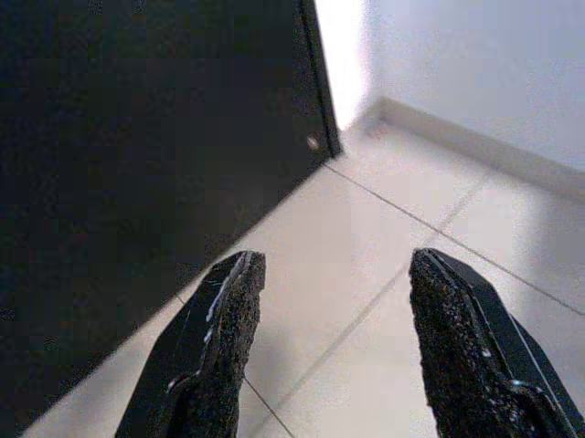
The depth at the spot at pixel (188,359) is sixty-eight millimetres.
In this image, the depth of the spot at pixel (446,239) is roughly nine hundred twelve millimetres.
The depth of the spot at pixel (276,200) is one thousand seventy-six millimetres.
The picture puts the spot at pixel (293,367) at a depth of eight hundred nineteen millimetres.
